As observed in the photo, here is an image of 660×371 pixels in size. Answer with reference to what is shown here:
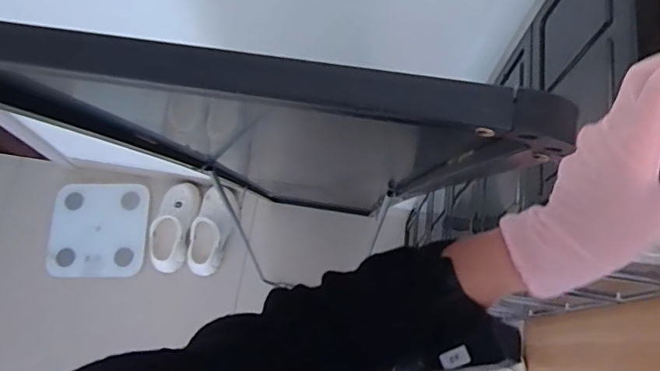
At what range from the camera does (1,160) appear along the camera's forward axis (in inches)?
60.35

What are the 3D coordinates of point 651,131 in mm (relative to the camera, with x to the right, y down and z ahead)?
(182, -31, 290)

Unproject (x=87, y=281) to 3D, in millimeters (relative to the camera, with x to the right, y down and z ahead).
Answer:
(-682, 270, 1442)

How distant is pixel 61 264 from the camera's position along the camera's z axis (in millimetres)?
1418

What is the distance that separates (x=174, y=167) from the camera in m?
1.536

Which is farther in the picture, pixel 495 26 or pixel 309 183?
pixel 309 183

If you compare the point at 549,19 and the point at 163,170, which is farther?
the point at 163,170

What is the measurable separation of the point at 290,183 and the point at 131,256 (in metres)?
0.540

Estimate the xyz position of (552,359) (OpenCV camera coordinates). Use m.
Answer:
(0.552, 0.431, 1.269)

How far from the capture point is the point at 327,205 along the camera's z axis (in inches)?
49.68

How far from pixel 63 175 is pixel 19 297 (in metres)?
0.370

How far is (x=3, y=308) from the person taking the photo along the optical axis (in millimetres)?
1452

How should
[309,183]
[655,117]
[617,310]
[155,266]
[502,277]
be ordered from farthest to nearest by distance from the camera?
[155,266] → [309,183] → [617,310] → [502,277] → [655,117]

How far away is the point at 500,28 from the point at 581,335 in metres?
0.780

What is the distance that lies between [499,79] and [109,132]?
51.7 cm

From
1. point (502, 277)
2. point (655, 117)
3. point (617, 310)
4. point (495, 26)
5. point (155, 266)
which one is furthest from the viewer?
point (155, 266)

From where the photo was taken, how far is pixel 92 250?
1.421 m

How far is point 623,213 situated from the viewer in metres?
0.300

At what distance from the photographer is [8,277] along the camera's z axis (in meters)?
1.462

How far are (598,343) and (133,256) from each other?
3.858 feet

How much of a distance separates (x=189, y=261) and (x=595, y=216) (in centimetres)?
126.8

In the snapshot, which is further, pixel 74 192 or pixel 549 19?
pixel 74 192

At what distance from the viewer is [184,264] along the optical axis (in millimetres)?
1441
